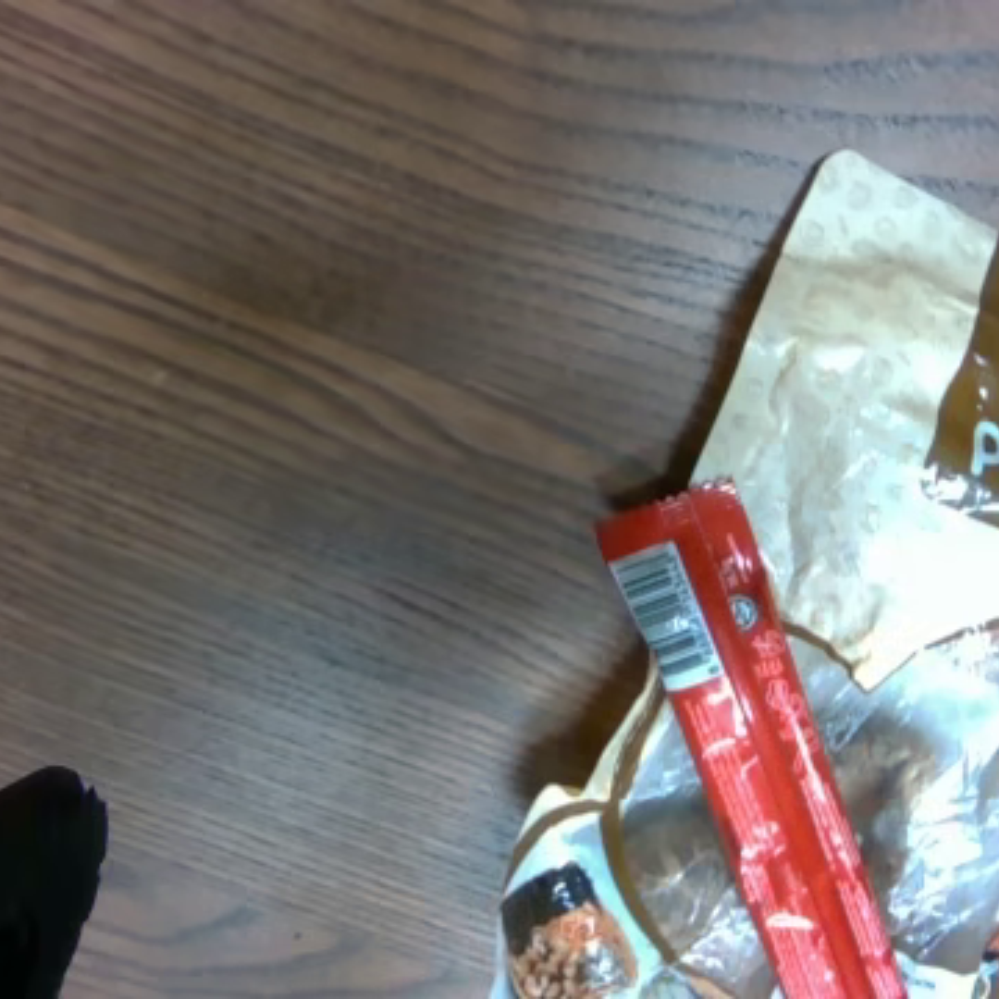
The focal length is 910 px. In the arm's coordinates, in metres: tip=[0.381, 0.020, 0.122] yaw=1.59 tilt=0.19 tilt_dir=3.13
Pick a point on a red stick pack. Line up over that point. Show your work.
Red stick pack: at (678, 545)
Where the gripper would land: (555, 504)
Error right in the picture ≈ 0.028 m
Error up in the picture ≈ -0.005 m
Picture right, in the arm's axes = (cos(yaw), sin(yaw)) = (cos(1.59), sin(1.59)) = (-0.019, 1.000)
Picture up, in the arm's axes = (-sin(yaw), cos(yaw)) = (-1.000, -0.019)
Move = error right × picture right + error up × picture up = 0.028 × (-0.019, 1.000) + (-0.005) × (-1.000, -0.019) = (0.004, 0.028) m
New position = tip + move = (0.381, 0.020) + (0.004, 0.028) = (0.385, 0.048) m
Length of the move = √(0.004² + 0.028²) = 0.028 m
Already lined up (within 0.02 m)? 0.028 ≥ 0.02, so no
